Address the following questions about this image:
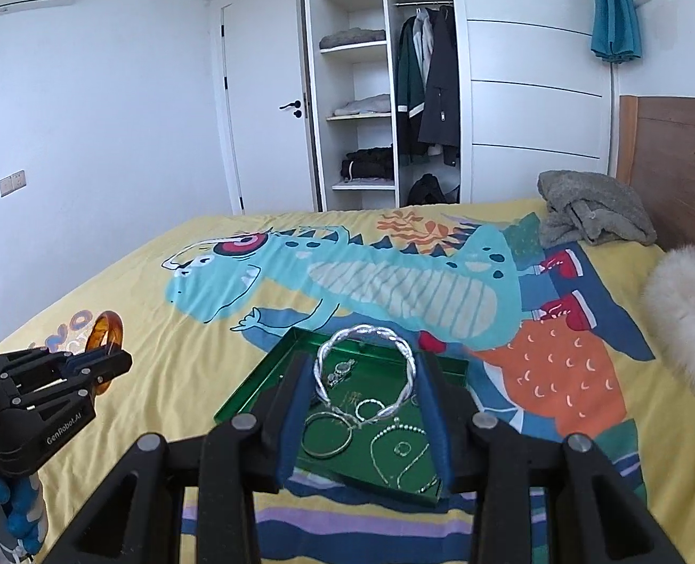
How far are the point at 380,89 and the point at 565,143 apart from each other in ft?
3.831

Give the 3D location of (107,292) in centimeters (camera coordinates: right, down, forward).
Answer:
(-74.3, 3.7, 81.2)

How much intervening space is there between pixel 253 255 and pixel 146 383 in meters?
0.511

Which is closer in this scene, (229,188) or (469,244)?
(469,244)

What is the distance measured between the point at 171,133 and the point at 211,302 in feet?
6.127

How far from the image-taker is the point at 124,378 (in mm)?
495

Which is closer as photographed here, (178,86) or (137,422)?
(137,422)

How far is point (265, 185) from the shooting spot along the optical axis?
7.671ft

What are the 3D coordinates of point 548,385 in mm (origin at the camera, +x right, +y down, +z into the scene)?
(274, 146, 372)

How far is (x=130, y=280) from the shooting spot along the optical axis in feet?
2.818

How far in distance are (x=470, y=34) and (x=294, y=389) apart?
1537 millimetres

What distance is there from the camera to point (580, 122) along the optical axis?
1.040m

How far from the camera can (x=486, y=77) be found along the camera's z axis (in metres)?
1.112

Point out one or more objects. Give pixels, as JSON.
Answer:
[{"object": "twisted silver bangle", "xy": [364, 372]}, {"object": "green tray", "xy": [258, 383]}]

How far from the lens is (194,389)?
471 mm

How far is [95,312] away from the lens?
71.0cm

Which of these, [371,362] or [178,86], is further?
[178,86]

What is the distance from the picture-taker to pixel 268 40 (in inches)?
67.27
